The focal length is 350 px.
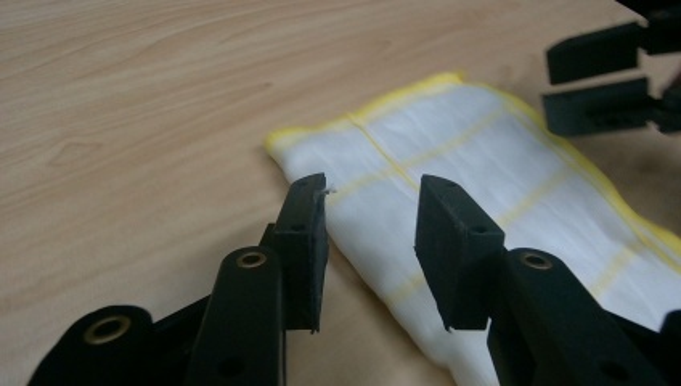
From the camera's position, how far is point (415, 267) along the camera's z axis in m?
0.136

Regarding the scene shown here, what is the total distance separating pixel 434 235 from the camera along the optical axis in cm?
8.9

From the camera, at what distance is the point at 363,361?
125 millimetres

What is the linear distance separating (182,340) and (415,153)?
14.1cm

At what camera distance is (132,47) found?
20.0 cm

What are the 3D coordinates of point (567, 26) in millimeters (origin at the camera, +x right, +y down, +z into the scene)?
(204, -148, 307)

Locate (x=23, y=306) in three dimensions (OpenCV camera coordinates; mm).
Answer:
(-108, 39, 118)

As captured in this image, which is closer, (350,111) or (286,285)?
(286,285)

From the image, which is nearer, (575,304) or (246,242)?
(575,304)

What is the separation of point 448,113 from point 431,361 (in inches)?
5.27

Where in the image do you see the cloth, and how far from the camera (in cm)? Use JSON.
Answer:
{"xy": [450, 161], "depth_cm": 18.0}

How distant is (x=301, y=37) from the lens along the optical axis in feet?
0.759

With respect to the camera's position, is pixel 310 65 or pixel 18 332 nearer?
pixel 18 332

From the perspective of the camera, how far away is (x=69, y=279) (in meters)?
0.125

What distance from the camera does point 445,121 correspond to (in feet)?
0.645

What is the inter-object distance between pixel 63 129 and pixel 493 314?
0.192m

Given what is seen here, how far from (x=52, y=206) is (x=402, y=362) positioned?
0.495 feet

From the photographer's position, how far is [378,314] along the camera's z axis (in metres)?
0.136
